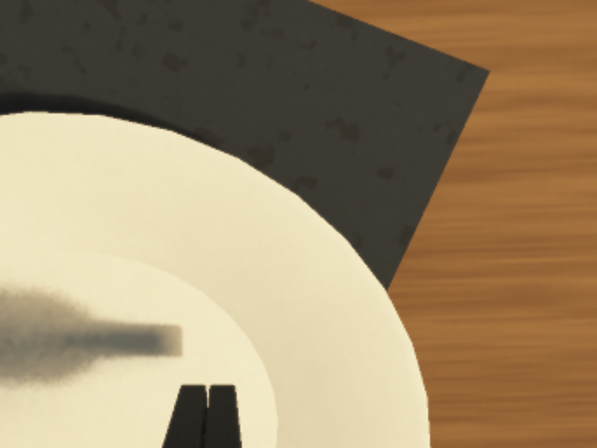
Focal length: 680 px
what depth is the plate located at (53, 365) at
It's about 0.197 m away.
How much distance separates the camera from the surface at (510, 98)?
Maybe 0.179 m.
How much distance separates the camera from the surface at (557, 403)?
About 0.211 m from the camera.
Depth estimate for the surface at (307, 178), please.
Around 0.184 m.
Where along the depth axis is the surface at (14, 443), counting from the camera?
0.206 m or so.
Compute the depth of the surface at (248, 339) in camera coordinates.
It's roughly 0.196 m from the lens.
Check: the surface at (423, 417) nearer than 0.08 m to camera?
No
